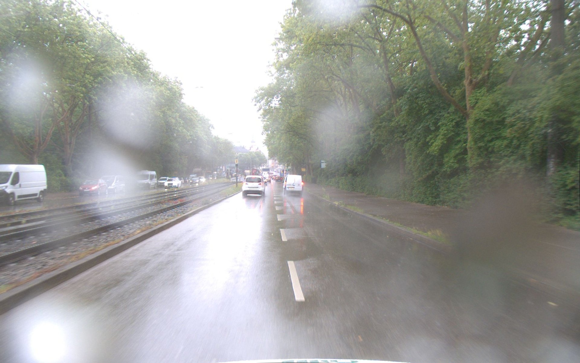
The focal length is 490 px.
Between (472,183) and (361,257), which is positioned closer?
(361,257)

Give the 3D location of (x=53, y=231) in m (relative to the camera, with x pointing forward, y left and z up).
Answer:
(13.26, 6.57, -1.38)

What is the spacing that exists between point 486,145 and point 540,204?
11.3ft

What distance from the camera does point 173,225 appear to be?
1506cm

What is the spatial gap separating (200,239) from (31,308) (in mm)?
6558

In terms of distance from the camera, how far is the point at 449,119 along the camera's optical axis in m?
22.2

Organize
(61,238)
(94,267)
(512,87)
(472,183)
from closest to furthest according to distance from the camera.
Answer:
(94,267)
(61,238)
(512,87)
(472,183)

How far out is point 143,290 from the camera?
658 centimetres

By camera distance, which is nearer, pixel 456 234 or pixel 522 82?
pixel 456 234

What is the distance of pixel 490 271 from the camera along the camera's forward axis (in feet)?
28.2

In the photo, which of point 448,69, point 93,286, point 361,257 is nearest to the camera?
point 93,286

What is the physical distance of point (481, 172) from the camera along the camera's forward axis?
19.0 metres

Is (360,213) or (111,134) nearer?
(360,213)

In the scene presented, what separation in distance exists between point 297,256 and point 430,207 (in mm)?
14773

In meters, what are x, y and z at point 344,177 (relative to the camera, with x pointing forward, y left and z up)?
(54.18, -5.54, 0.13)

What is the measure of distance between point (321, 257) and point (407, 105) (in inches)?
617

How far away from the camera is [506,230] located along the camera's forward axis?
507 inches

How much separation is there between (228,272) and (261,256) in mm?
1694

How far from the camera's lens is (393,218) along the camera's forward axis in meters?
17.9

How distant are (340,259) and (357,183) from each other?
37979 millimetres

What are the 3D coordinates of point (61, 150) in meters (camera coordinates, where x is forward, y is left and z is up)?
(58.48, 27.99, 3.23)

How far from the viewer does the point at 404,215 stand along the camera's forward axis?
1933 centimetres

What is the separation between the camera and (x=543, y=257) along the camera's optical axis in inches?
346
